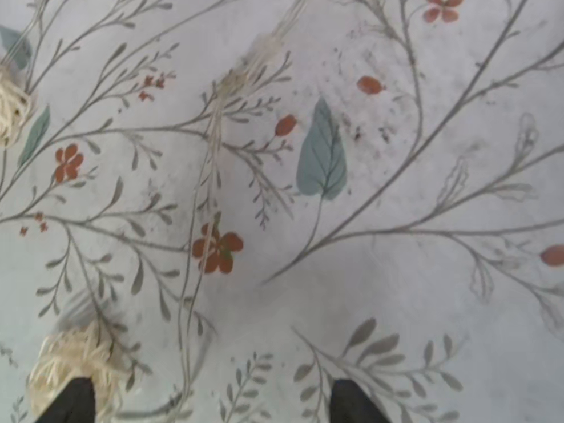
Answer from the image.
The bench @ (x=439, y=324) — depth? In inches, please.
About 5.3 inches.
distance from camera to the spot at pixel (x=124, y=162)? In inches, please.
About 5.9 inches.
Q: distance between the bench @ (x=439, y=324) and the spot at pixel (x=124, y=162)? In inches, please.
About 4.9 inches.
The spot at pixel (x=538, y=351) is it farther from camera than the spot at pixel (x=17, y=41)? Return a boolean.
False
